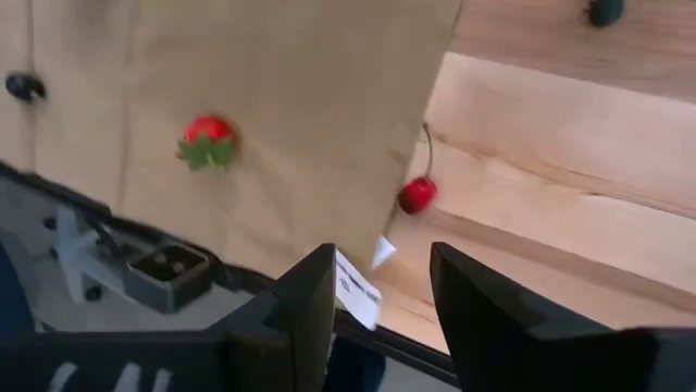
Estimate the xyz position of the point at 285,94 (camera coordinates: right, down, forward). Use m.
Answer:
(-0.046, -0.068, 0.235)

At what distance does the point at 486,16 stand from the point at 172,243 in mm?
279

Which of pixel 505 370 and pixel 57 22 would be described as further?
pixel 57 22

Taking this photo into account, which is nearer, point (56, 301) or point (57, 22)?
point (57, 22)

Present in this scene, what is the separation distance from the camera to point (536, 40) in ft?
0.599

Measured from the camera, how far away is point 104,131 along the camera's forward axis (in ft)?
0.985

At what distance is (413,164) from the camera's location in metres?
0.216

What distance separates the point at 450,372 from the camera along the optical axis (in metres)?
0.233

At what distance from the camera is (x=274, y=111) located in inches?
9.46

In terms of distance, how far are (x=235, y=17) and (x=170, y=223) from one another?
172 millimetres

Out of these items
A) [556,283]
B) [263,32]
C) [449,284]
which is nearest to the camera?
[449,284]

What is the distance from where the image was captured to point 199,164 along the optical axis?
0.803 ft

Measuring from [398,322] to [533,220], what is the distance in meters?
0.110

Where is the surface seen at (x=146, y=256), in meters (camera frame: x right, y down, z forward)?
(-0.158, 0.045, 0.265)

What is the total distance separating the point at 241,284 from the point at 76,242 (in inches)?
67.69

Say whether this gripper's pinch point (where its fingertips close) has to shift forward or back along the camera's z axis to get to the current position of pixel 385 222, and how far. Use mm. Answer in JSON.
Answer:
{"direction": "forward", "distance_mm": 120}

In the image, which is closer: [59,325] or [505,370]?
[505,370]

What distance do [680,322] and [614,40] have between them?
150 millimetres

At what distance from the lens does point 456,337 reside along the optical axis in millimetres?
86

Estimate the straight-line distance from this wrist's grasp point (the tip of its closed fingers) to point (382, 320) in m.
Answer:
0.151

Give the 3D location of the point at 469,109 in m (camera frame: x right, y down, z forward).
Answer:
(0.064, -0.049, 0.199)

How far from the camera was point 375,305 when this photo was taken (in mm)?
212

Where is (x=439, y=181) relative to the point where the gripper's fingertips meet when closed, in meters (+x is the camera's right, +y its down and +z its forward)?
(0.040, -0.028, 0.103)

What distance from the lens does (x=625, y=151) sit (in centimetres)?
18.2

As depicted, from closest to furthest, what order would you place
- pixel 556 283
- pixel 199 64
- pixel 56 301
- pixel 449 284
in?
pixel 449 284
pixel 556 283
pixel 199 64
pixel 56 301

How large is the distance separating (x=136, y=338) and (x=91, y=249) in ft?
6.403

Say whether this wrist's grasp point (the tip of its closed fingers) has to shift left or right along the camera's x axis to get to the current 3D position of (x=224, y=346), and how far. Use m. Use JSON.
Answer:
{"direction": "left", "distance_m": 0.024}
